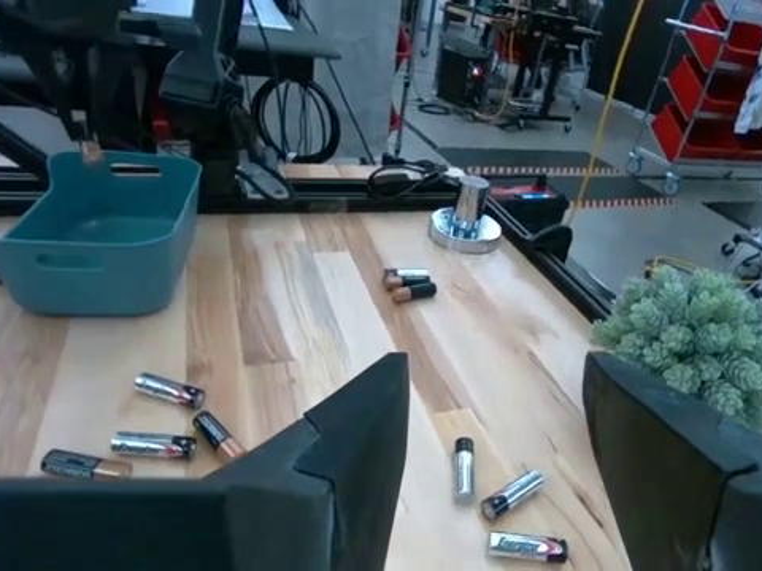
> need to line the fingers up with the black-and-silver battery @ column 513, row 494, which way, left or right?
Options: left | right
right
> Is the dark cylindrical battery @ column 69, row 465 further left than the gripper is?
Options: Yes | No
Yes
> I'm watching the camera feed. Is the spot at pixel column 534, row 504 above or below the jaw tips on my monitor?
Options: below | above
below
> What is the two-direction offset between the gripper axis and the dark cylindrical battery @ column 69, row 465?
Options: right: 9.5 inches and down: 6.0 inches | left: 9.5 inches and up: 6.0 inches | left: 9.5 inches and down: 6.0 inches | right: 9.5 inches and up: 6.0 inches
left: 9.5 inches and down: 6.0 inches
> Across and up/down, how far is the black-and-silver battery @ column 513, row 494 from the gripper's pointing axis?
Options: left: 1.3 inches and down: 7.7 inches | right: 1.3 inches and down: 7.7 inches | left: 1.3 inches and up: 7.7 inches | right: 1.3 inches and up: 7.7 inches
right: 1.3 inches and down: 7.7 inches
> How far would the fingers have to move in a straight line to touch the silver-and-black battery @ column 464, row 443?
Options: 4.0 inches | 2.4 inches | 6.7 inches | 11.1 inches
11.1 inches
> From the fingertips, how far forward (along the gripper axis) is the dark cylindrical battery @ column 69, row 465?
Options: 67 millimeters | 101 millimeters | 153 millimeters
153 millimeters
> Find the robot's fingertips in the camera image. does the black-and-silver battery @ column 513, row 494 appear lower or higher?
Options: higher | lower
lower
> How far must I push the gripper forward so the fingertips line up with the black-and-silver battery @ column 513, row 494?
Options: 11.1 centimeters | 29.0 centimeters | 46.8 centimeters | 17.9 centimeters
17.9 centimeters
